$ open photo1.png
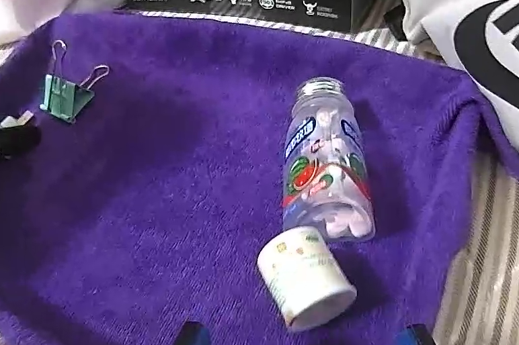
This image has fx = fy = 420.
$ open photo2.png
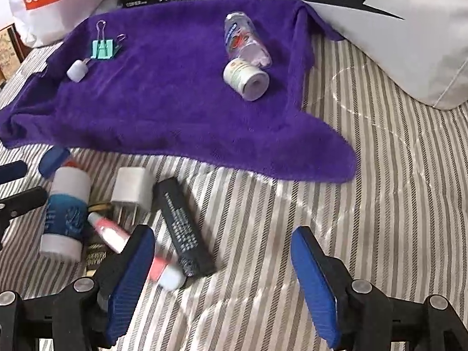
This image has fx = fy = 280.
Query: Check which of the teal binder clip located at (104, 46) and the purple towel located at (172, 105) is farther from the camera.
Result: The teal binder clip
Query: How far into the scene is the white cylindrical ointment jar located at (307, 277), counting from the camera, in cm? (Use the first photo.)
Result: Around 14.9 cm
